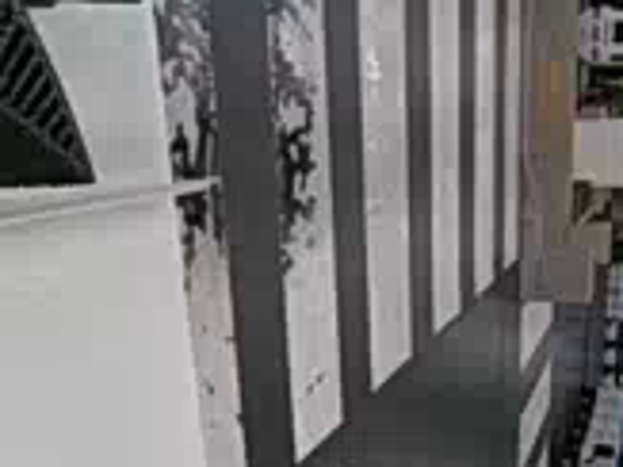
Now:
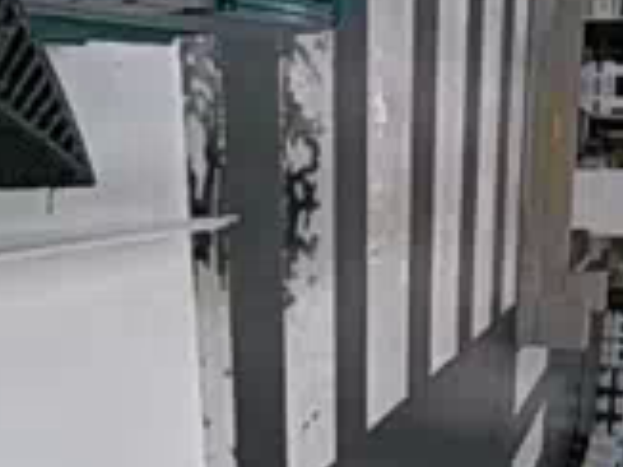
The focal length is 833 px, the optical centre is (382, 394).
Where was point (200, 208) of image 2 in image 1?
[191, 171]
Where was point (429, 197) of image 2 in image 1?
[427, 153]
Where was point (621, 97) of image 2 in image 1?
[619, 43]
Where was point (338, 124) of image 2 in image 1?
[330, 82]
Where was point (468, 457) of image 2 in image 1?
[475, 414]
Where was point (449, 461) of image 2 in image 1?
[456, 419]
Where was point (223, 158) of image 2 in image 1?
[215, 122]
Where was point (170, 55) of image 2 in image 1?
[143, 13]
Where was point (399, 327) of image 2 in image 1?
[401, 287]
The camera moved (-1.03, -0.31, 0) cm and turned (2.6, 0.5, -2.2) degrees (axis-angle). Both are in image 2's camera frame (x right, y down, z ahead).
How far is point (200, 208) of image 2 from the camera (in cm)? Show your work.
Same point in image 1: (191, 171)
Lens distortion: small
Corrected for the turn = (191, 171) rotated by (-2.6, -0.5, 2.2) degrees = (193, 203)
Shift in x = 193 - 200 = -7 px, too small to triangulate
Depth: about 196.3 cm
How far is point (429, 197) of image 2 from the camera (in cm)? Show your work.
Same point in image 1: (427, 153)
Lens distortion: small
Corrected for the turn = (427, 153) rotated by (-2.6, -0.5, 2.2) degrees = (428, 195)
Shift in y = 195 - 197 = -2 px, too small to triangulate
Depth: about 387.4 cm
